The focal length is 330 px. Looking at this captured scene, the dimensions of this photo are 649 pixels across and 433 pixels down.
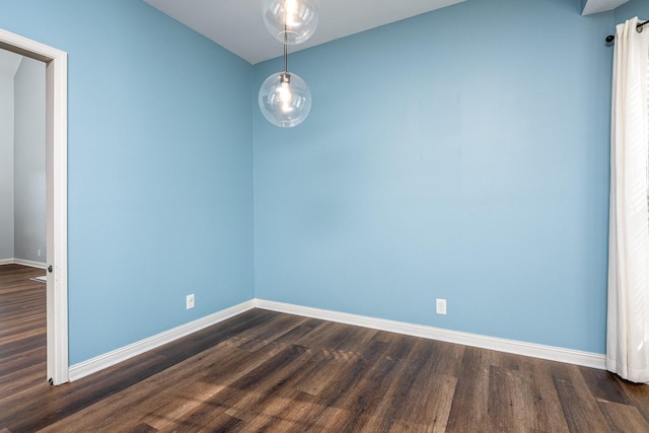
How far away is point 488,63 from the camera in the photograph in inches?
108

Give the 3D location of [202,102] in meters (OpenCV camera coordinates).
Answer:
(-1.23, -1.14, 3.29)

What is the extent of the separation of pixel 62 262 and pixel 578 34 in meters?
4.05

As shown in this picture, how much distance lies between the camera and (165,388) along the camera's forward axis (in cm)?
221

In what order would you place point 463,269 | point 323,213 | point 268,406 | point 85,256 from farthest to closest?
point 323,213 > point 463,269 > point 85,256 > point 268,406

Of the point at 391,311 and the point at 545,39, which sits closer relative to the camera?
the point at 545,39

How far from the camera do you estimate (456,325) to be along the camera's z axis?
114 inches

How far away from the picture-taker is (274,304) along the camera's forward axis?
3.86m

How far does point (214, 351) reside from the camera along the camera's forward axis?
279 centimetres

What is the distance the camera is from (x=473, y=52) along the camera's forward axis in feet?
9.19

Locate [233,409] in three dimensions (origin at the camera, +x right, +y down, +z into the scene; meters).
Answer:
(-0.55, 1.18, 1.99)

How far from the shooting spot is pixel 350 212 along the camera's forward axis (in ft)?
11.2

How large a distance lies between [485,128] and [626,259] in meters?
1.36

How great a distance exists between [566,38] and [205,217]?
3455mm

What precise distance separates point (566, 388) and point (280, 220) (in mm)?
2906

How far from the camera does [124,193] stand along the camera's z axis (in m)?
2.63

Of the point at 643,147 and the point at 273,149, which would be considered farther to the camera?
the point at 273,149

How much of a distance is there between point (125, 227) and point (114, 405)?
128 cm

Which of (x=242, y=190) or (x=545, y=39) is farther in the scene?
(x=242, y=190)

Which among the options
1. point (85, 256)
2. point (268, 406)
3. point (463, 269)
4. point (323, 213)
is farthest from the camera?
point (323, 213)

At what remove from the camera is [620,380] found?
2.25 meters

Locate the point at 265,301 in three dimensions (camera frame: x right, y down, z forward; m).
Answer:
(-0.71, 1.02, 3.93)

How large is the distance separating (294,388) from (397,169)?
207cm
